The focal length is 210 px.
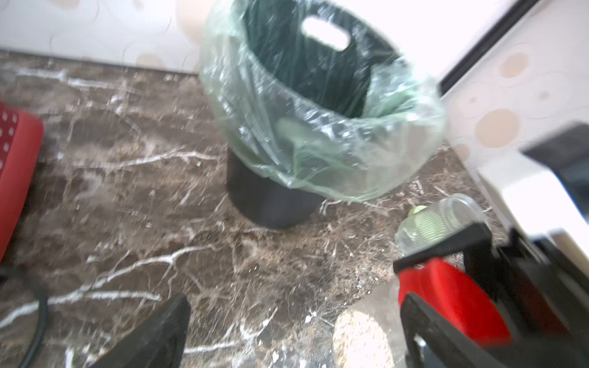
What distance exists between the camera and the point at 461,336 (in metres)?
0.065

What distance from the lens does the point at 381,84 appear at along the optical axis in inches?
8.49

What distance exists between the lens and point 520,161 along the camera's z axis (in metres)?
0.105

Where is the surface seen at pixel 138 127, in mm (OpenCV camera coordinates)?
(-276, -93, 375)

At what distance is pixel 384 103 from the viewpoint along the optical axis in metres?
0.218

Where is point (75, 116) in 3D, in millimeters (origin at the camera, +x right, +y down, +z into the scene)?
(-362, -104, 350)

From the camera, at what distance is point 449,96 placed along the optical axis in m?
0.740

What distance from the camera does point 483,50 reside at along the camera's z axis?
0.633m

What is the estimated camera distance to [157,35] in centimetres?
43.1

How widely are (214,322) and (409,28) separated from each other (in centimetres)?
74.0

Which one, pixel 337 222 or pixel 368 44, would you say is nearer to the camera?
pixel 368 44

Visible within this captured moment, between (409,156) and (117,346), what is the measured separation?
0.700ft

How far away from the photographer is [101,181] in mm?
316

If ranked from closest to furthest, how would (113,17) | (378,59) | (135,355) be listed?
(135,355) < (378,59) < (113,17)

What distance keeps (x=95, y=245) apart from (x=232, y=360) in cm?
22.6

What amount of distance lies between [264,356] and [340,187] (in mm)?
243

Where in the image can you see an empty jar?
(435, 220)
